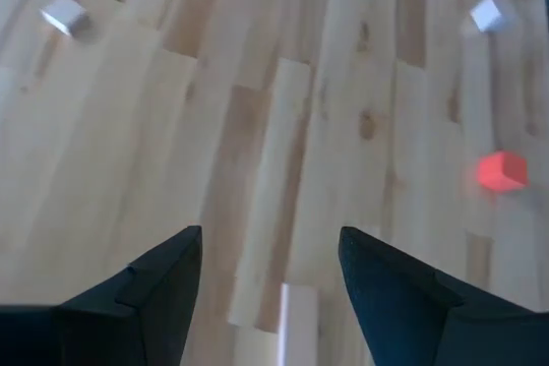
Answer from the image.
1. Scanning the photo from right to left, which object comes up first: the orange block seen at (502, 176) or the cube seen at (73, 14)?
The orange block.
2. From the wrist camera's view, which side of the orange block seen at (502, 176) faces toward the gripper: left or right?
Left.
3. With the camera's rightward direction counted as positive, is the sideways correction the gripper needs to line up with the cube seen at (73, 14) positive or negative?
Negative.
